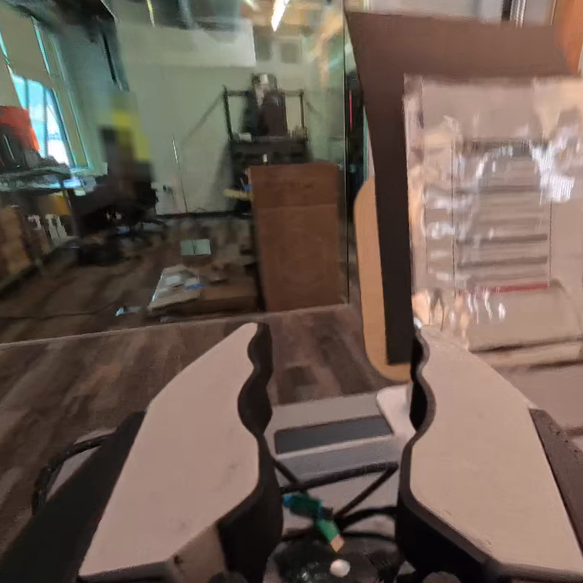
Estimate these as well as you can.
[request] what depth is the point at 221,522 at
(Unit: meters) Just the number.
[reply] 0.065
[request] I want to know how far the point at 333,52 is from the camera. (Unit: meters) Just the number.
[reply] 4.758
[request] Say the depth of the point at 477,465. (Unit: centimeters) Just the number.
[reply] 7.0
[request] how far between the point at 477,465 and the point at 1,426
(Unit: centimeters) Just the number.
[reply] 235.4
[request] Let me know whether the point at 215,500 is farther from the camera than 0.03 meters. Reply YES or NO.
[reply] YES
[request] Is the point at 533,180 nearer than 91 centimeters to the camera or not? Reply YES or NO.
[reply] YES
